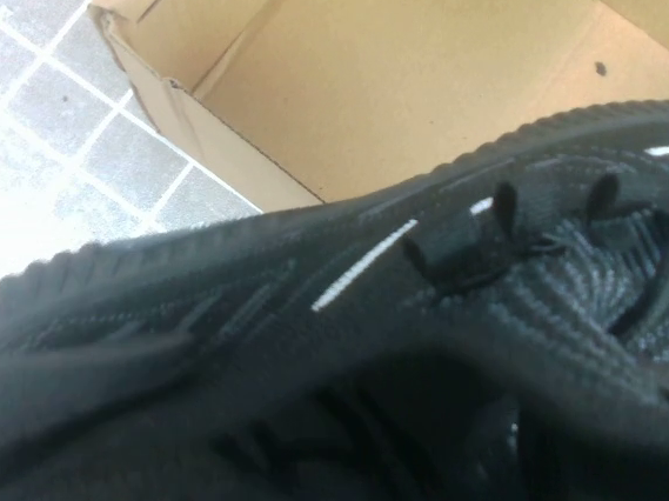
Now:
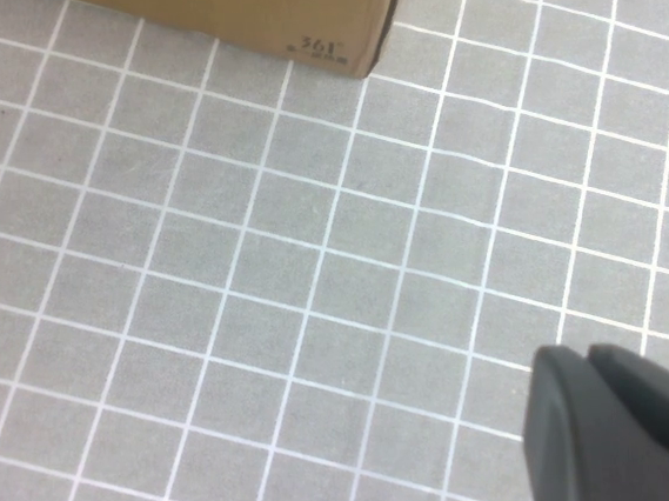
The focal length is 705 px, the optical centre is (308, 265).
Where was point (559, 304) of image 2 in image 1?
out of view
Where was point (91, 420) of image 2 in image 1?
out of view
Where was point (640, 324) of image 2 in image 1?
out of view
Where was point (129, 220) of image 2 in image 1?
out of view
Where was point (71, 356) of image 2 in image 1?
out of view
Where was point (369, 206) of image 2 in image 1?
out of view
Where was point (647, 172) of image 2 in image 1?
out of view
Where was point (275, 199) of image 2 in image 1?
out of view
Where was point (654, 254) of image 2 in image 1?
out of view
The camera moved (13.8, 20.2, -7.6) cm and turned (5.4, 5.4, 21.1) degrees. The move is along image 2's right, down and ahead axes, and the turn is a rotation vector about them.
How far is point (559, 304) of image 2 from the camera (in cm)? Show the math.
Match in image 1: out of view, so can't triangulate
Depth ≈ 41.6 cm
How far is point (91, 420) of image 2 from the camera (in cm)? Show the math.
Match in image 1: out of view, so can't triangulate
Depth ≈ 38.5 cm
